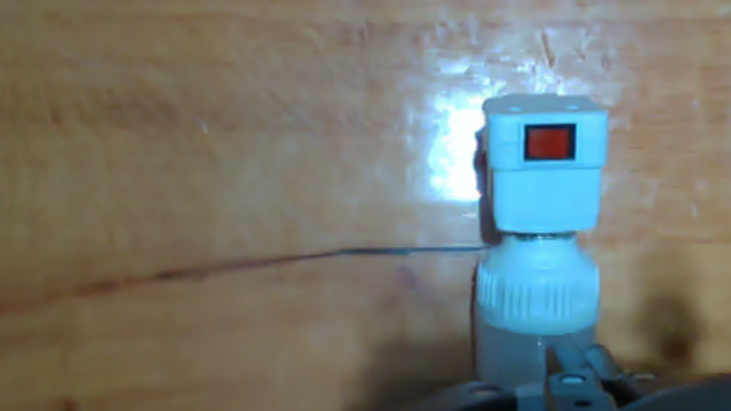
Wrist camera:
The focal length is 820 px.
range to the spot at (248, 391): 37.1cm
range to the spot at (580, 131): 28.4cm
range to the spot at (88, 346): 37.9cm
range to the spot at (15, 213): 38.5cm
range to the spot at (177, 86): 38.1cm
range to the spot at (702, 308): 35.2cm
